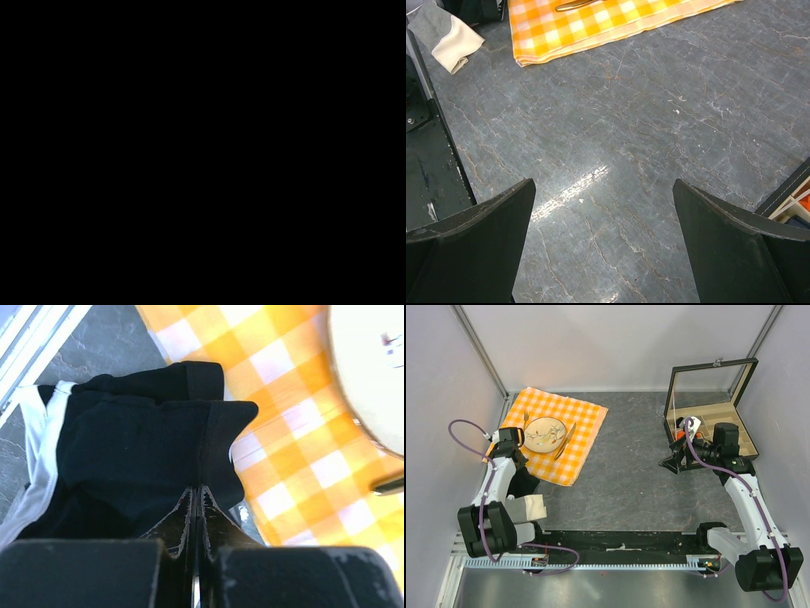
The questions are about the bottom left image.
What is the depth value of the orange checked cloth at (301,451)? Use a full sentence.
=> The distance between the lens and the orange checked cloth at (301,451) is 22 cm.
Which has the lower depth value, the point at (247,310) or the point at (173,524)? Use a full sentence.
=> Comparing how far the point at (247,310) and the point at (173,524) are from the camera, the nearer is the point at (173,524).
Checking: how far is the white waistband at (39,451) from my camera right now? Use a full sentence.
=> Measured from the camera, the white waistband at (39,451) is 22 cm away.
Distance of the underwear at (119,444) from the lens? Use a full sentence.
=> From where the picture was taken, the underwear at (119,444) is about 21 cm away.
